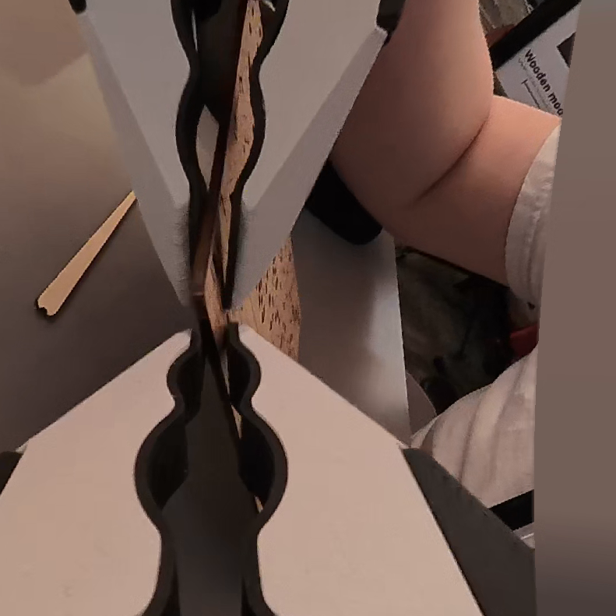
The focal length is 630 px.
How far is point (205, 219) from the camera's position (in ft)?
0.48

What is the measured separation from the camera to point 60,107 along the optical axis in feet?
0.94

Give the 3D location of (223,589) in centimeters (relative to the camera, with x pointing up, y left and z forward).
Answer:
(-11.9, 3.7, 24.7)

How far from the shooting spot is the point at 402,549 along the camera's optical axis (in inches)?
3.07

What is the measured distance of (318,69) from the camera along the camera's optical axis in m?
0.14

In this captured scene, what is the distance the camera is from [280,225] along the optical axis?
0.14m

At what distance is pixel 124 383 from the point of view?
10.7 cm

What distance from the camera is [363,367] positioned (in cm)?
40.7

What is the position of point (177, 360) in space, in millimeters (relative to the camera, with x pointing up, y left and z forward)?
(-10, 26, 116)

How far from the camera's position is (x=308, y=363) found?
36.0 centimetres

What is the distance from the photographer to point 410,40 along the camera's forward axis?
1.121ft
